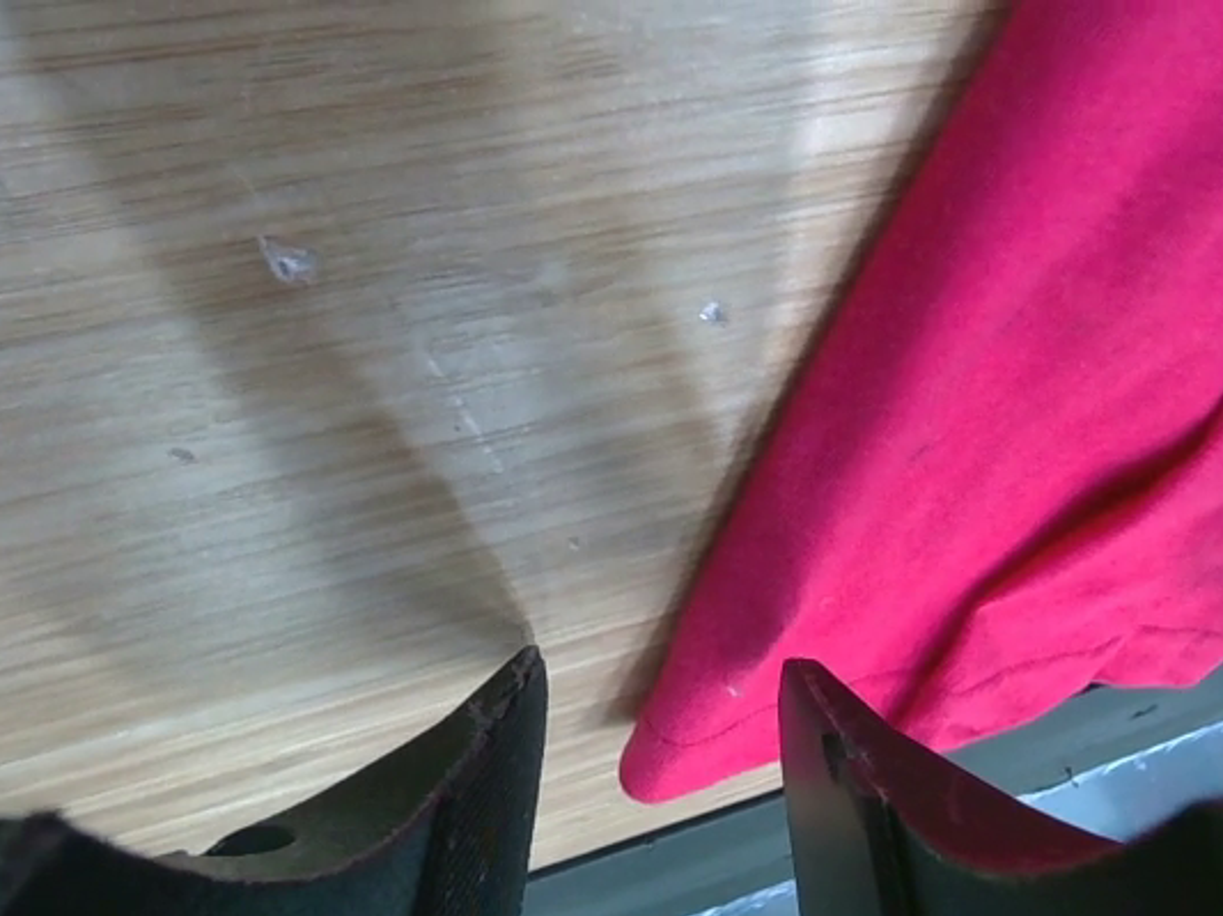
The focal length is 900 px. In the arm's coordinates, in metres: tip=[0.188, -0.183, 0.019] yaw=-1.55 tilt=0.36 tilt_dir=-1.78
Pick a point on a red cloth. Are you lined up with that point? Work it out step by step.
Red cloth: pixel (1102, 412)
Spot straight below the gripper: (646, 613)
Offset right in the picture ≈ 0.074 m
Offset up in the picture ≈ 0.030 m
Picture right, in the arm's axes = (cos(yaw), sin(yaw)) = (cos(-1.55), sin(-1.55)) = (0.021, -1.000)
Picture up, in the arm's axes = (-sin(yaw), cos(yaw)) = (1.000, 0.021)
Move = offset right * picture right + offset up * picture up = 0.074 * (0.021, -1.000) + 0.030 * (1.000, 0.021) = (0.032, -0.073) m
New position = tip + move = (0.188, -0.183) + (0.032, -0.073) = (0.220, -0.256) m
Length of the move = sqrt(0.032^2 + (-0.073)^2) = 0.080 m
Lined up (within 0.02 m)? 0.080 >= 0.02, so no
